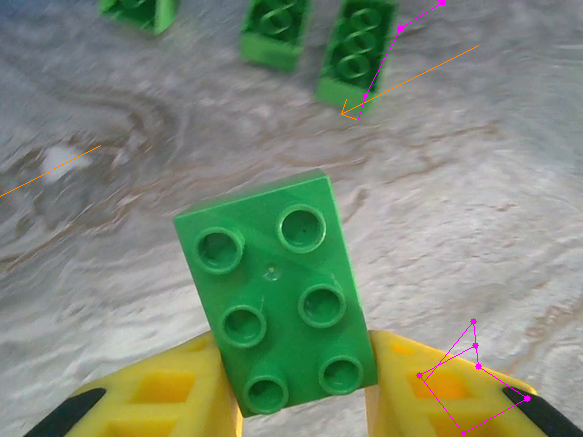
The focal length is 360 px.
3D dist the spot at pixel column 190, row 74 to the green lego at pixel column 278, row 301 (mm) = 166
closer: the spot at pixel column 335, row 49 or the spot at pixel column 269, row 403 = spot at pixel column 269, row 403
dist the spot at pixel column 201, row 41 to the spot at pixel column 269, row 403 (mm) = 195
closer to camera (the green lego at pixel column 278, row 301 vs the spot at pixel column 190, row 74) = green lego at pixel column 278, row 301
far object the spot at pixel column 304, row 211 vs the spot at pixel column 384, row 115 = spot at pixel column 384, row 115
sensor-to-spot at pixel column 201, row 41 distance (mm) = 201
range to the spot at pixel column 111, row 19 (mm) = 196
